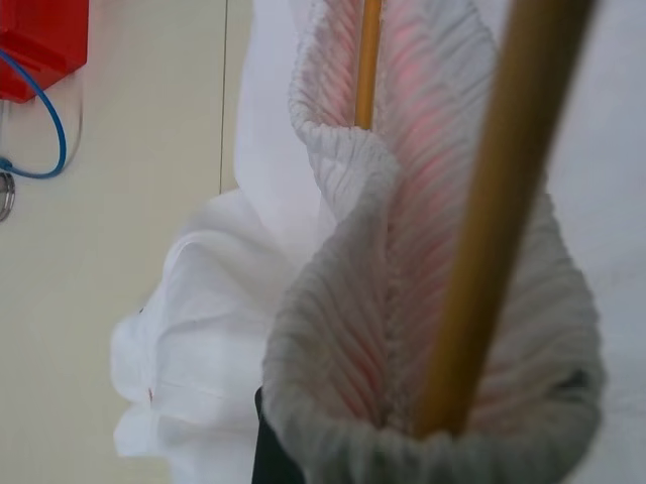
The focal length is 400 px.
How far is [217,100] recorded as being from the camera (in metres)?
0.262

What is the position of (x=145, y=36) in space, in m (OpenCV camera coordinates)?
(-0.149, -0.176, 0.331)

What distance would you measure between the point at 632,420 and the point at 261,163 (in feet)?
0.612

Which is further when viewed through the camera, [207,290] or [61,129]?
[61,129]

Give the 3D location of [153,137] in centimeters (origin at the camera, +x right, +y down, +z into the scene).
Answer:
(-12.9, -8.2, 30.2)

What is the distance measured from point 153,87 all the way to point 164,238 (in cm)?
12.8

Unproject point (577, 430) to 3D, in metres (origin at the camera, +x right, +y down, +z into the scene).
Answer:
(0.041, 0.030, 0.063)

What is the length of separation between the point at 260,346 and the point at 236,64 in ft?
0.617

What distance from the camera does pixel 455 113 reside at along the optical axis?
113mm

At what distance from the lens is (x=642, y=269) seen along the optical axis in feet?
0.460

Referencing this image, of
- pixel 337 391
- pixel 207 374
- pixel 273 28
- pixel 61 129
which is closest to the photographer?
pixel 337 391

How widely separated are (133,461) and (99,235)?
0.583 feet

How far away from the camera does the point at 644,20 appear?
5.77 inches

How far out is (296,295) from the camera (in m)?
0.076

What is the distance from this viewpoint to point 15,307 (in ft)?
1.316

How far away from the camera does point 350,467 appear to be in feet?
0.184

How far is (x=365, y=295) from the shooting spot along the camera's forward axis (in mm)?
81

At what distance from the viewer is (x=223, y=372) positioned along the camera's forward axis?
16.2 centimetres

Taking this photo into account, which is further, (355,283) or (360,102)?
(360,102)

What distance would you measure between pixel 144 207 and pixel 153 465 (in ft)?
0.590

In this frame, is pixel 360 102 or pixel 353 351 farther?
pixel 360 102

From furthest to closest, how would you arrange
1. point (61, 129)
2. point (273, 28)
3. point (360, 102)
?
point (61, 129) → point (273, 28) → point (360, 102)

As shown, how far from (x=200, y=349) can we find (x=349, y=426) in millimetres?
121
